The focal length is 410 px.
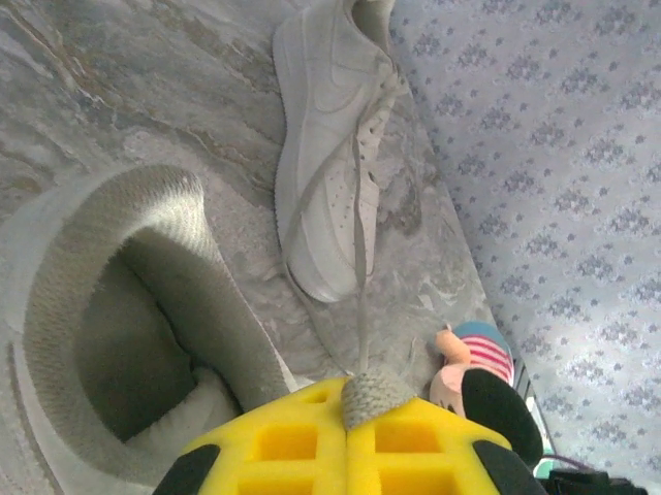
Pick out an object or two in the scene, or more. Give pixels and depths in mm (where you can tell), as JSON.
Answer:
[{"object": "small pink-and-black plush toy", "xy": [477, 363], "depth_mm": 429}, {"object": "white lace", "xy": [364, 397]}]

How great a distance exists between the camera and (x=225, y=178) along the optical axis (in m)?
0.289

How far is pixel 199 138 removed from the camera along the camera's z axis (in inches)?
11.02

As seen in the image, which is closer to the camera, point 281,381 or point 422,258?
point 281,381

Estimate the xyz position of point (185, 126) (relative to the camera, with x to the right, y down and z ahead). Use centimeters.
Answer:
(-10.2, -8.3, 27.3)

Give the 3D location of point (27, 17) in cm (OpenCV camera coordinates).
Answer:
(-16.1, -12.1, 21.0)

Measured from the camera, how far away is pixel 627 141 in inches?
23.84

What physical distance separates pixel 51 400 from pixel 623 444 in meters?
0.873

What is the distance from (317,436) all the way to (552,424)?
0.844 m

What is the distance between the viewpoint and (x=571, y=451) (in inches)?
28.98

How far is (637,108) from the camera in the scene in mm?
591

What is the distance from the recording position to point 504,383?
397mm

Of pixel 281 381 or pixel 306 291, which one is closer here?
pixel 281 381

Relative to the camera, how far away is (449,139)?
2.426ft

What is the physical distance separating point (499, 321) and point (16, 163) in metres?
0.752

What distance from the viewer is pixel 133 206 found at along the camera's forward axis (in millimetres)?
102

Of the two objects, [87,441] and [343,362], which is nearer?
[87,441]

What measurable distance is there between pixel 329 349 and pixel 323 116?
0.185 m
